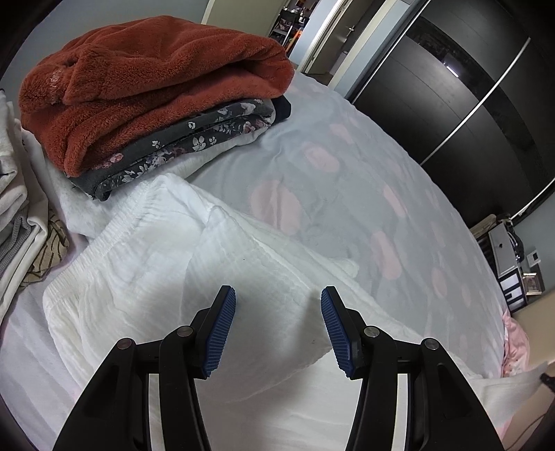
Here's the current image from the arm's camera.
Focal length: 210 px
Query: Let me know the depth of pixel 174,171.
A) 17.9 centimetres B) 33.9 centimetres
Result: A) 17.9 centimetres
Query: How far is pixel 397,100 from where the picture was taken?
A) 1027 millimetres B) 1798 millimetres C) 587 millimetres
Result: A) 1027 millimetres
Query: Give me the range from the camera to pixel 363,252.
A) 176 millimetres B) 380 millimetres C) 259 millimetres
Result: C) 259 millimetres
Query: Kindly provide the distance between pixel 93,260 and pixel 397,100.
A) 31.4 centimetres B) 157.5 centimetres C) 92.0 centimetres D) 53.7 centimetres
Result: B) 157.5 centimetres
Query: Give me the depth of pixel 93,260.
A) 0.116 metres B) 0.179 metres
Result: A) 0.116 metres
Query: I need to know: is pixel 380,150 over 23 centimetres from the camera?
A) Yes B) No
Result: A) Yes
